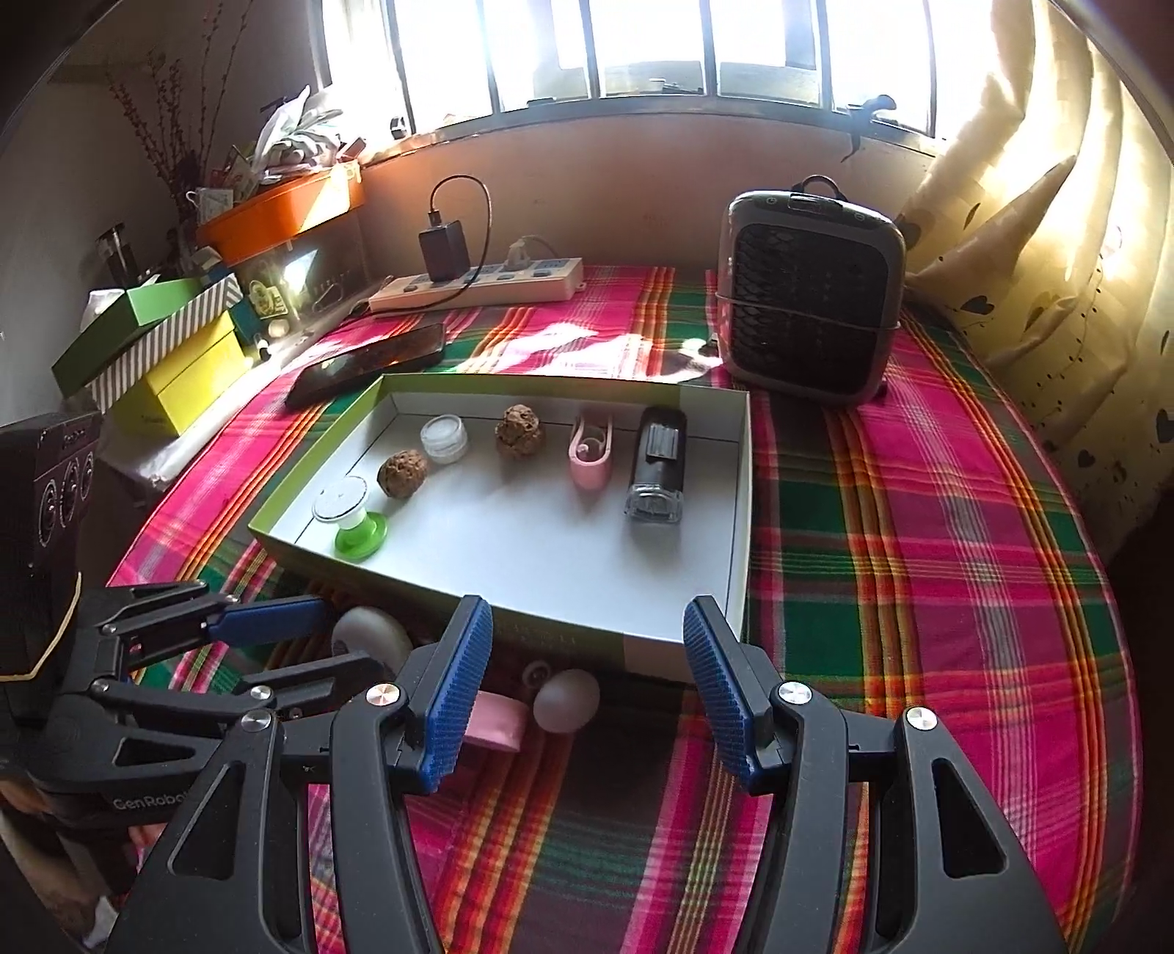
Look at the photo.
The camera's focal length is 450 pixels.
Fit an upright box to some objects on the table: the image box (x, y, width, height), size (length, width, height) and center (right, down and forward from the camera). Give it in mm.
1. white ball: [533, 669, 67, 65], [24, 17, 24], [-6, 82, 145] mm

